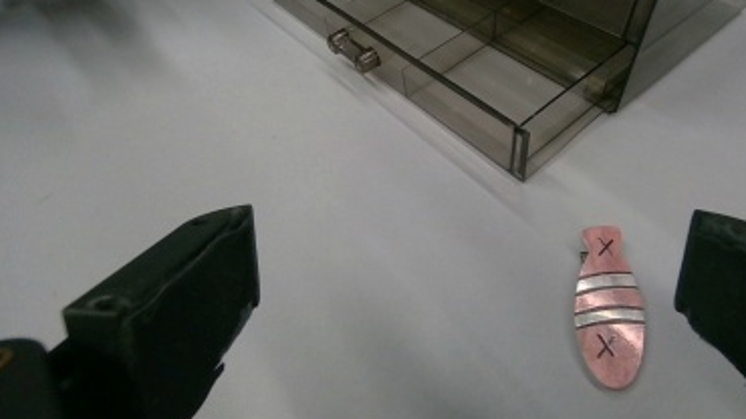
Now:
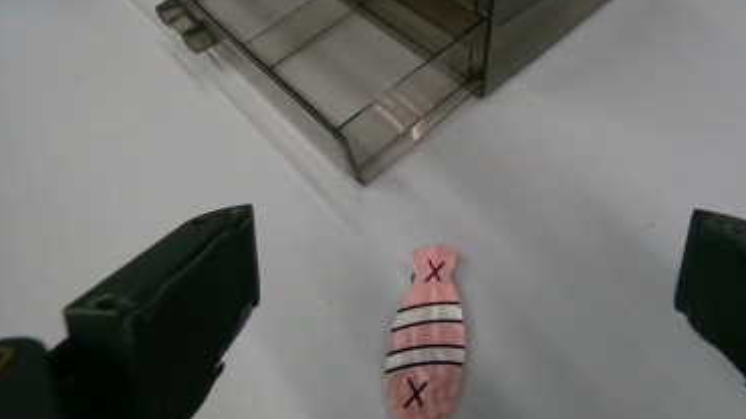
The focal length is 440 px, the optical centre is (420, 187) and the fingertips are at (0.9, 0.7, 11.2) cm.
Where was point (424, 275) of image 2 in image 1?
[597, 249]
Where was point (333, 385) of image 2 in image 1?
[527, 340]
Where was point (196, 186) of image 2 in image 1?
[374, 180]
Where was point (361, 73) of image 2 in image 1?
[504, 92]
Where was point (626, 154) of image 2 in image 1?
out of view
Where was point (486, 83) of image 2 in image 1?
[621, 100]
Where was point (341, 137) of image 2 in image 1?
[524, 132]
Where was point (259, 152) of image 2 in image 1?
[424, 154]
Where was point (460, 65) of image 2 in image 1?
[593, 87]
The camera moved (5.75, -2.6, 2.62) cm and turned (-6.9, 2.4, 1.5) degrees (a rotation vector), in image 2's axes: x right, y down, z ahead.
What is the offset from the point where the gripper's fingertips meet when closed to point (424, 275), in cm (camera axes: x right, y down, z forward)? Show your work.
In image 1: (597, 249)
Lens distortion: small
Corrected for the turn = (597, 249) rotated by (6.9, -2.4, -1.5) degrees = (575, 191)
Shift in x = 575 - 424 = 151 px
Pixels from centre = 575 - 420 = 155 px
Depth = (focal length * move right - pixels from centre * move ahead) / shift = (440 * 5.75 - 155 * 2.62) / 151 = (2530 - 406.1) / 151 = 2123.9 / 151 = 14.1 cm
Right of the camera = (x - centre x) * depth / focal length = (424 - 420) * 14.1 / 440 = 0.1 cm
Down from the camera = (y - centre y) * depth / focal length = (275 - 187) * 14.1 / 440 = 2.8 cm
From the fingertips = (right, down, depth) - fingertips = (0.1, 2.8, 14.1) - (0.9, 0.7, 11.2) = (-0.8, 2.1, 2.9) cm
Would the fingertips close on that exact spot? no
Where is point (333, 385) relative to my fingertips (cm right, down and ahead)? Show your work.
In image 1: (527, 340)
Lens distortion: small
Corrected for the turn = (527, 340) rotated by (6.9, -2.4, -1.5) degrees = (508, 279)
Shift in x = 508 - 333 = 175 px
Pixels from centre = 508 - 420 = 88 px
Depth = (focal length * move right - pixels from centre * move ahead) / shift = (440 * 5.75 - 88 * 2.62) / 175 = (2530 - 230.56) / 175 = 2299.44 / 175 = 13.1 cm
Right of the camera = (x - centre x) * depth / focal length = (333 - 420) * 13.1 / 440 = -2.6 cm
Down from the camera = (y - centre y) * depth / focal length = (385 - 187) * 13.1 / 440 = 5.9 cm
From the fingertips = (right, down, depth) - fingertips = (-2.6, 5.9, 13.1) - (0.9, 0.7, 11.2) = (-3.5, 5.2, 1.9) cm
Would the fingertips close on that exact spot? no
